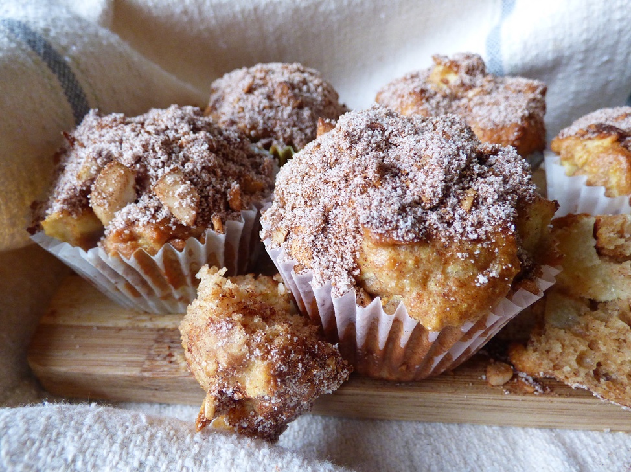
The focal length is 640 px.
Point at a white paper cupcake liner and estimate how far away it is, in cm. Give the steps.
Location: (396, 330)
Opposite edges: (300, 309), (489, 338)
Apparent size = sqrt((489 - 300)^2 + (338 - 309)^2) = 191 px
Real size ≈ 4.9 cm
Depth = focal length * real size / apparent size = 640 * 4.9 / 191 = 16.4 cm
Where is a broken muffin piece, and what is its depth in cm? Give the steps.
Location: (254, 355)
Opposite edges: (199, 272), (297, 415)
Apparent size = sqrt((297 - 199)^2 + (415 - 272)^2) = 173 px
Real size ≈ 4.3 cm
Depth = focal length * real size / apparent size = 640 * 4.3 / 173 = 15.9 cm
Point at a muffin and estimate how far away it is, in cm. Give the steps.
Location: (409, 240)
Opposite edges: (274, 199), (551, 279)
Apparent size = sqrt((551 - 274)^2 + (279 - 199)^2) = 288 px
Real size ≈ 6.9 cm
Depth = focal length * real size / apparent size = 640 * 6.9 / 288 = 15.3 cm
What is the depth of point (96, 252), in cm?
18.5
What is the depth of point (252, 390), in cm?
15.4
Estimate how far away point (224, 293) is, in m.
0.17
